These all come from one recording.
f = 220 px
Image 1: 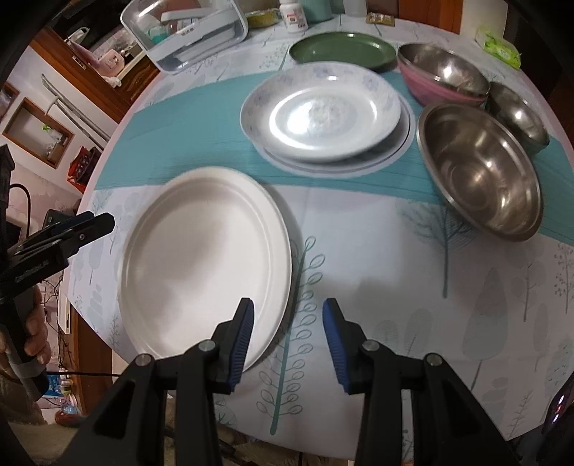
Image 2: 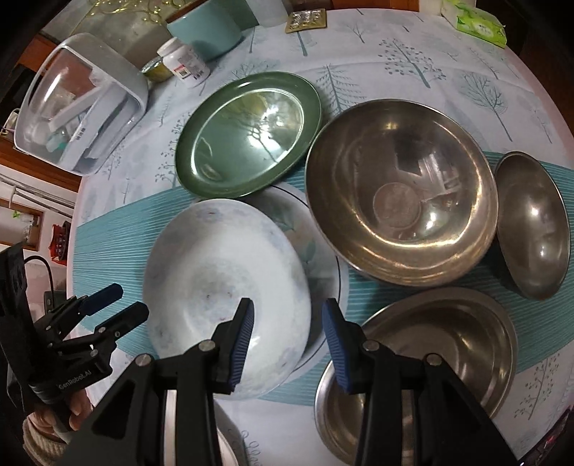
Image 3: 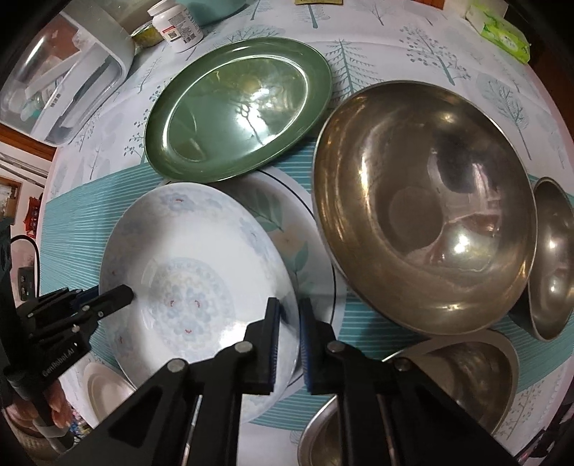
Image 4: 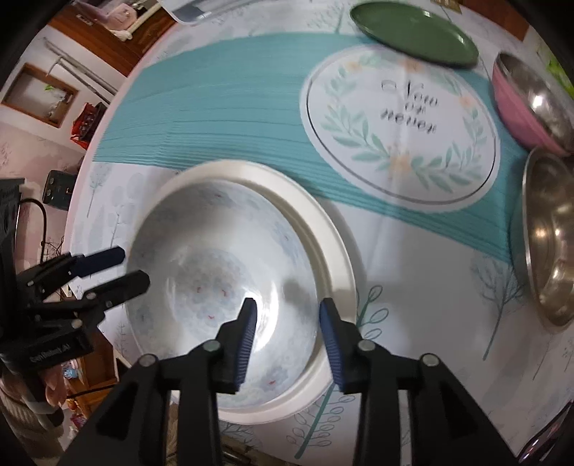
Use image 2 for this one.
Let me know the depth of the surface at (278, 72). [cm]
19.9 cm.

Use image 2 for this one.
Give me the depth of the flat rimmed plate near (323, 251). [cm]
17.8 cm.

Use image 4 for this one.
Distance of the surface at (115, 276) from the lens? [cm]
21.5 cm.

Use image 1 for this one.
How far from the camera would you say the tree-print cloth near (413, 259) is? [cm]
16.6 cm.

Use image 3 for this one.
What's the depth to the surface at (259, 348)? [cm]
8.1 cm.

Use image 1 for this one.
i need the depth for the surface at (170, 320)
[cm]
20.6 cm.

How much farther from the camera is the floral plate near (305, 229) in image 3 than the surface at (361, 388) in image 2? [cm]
8.0 cm.

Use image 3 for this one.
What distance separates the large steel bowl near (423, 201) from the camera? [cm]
10.1 cm.

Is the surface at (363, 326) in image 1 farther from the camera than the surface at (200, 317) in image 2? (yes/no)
No.

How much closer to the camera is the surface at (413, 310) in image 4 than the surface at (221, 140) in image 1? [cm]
11.7 cm.

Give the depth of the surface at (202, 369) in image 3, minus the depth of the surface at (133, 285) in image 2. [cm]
-17.6 cm.

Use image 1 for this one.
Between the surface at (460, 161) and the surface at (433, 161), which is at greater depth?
The surface at (460, 161).

